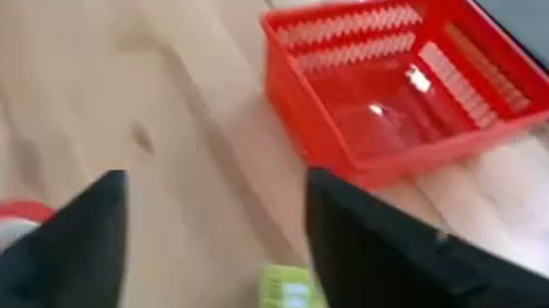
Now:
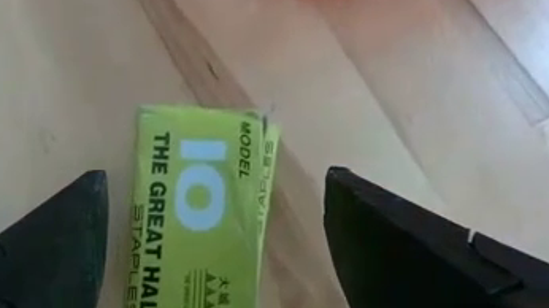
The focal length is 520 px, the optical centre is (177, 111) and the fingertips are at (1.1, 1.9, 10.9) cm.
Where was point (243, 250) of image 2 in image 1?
out of view
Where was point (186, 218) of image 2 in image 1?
out of view
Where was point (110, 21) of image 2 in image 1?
[223, 212]
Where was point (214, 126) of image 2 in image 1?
[300, 276]
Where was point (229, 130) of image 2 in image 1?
[307, 279]
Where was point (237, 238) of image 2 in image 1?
out of view
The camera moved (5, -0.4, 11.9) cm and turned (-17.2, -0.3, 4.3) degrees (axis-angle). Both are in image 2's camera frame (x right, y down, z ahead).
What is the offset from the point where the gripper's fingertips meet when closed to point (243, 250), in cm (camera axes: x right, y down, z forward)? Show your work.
Same point in image 1: out of view, so can't triangulate
Depth by eye: about 12.5 cm
Right of the camera = (x - centre x) * depth / focal length = (243 - 177) * 12.5 / 520 = 1.6 cm
Down from the camera = (y - centre y) * depth / focal length = (250 - 111) * 12.5 / 520 = 3.3 cm
From the fingertips = (right, down, depth) - fingertips = (1.6, 3.3, 12.5) - (1.1, 1.9, 10.9) = (0.5, 1.4, 1.6) cm
Between the fingers? no
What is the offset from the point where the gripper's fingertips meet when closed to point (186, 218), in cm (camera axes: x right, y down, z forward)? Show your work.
Same point in image 1: out of view, so can't triangulate
Depth by eye: about 12.4 cm
Right of the camera = (x - centre x) * depth / focal length = (186 - 177) * 12.4 / 520 = 0.2 cm
Down from the camera = (y - centre y) * depth / focal length = (218 - 111) * 12.4 / 520 = 2.6 cm
From the fingertips = (right, down, depth) - fingertips = (0.2, 2.6, 12.4) - (1.1, 1.9, 10.9) = (-0.9, 0.7, 1.5) cm
Between the fingers? maybe
